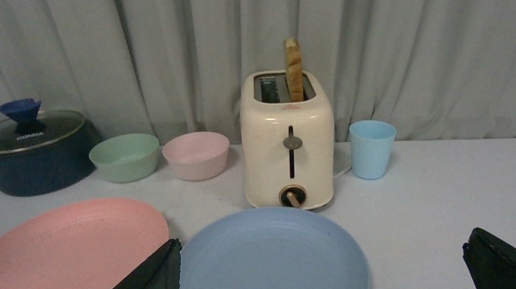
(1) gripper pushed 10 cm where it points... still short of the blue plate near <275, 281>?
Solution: yes
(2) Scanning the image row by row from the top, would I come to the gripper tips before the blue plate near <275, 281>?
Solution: yes
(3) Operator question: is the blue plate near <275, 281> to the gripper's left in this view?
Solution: yes
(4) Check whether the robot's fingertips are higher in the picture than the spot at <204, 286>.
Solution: yes
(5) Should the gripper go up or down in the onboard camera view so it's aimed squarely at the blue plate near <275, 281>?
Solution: down
